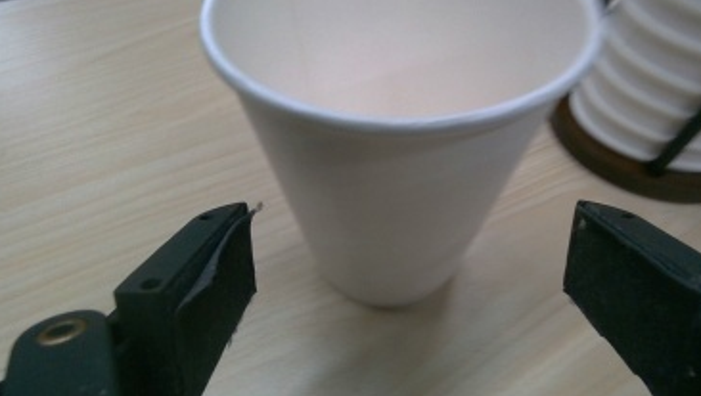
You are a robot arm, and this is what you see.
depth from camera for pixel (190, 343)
70mm.
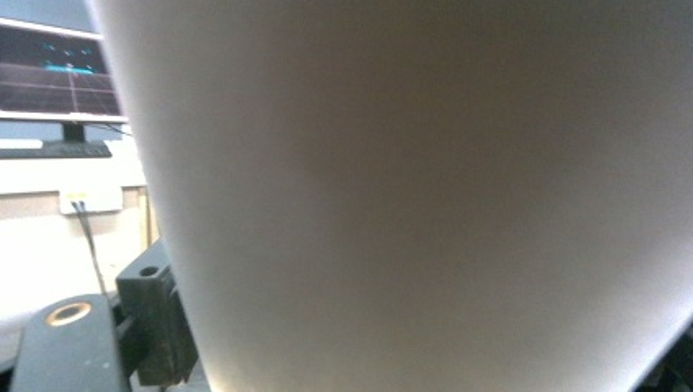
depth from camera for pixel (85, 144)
1492mm.
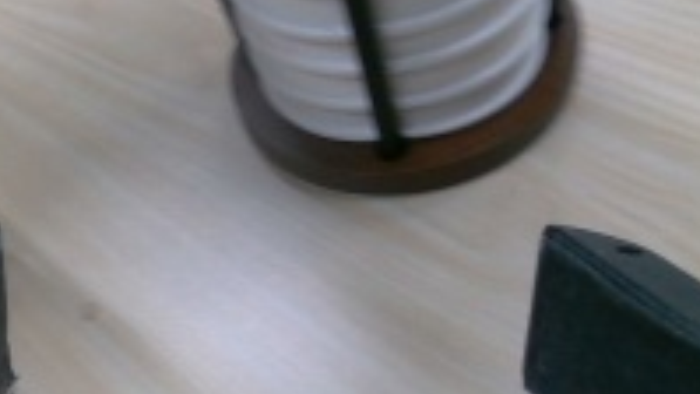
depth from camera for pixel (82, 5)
311mm.
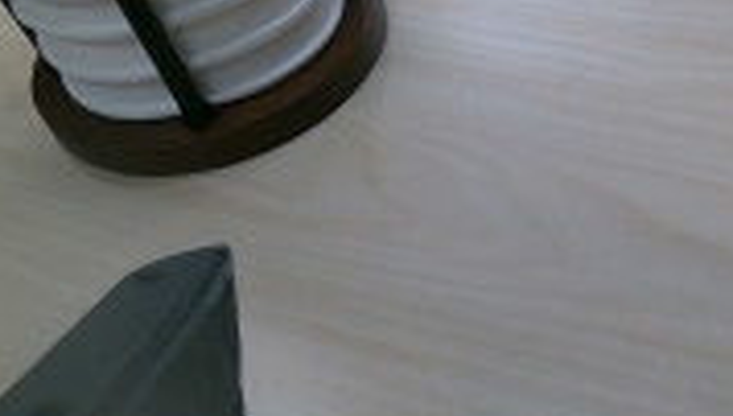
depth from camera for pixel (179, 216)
238mm.
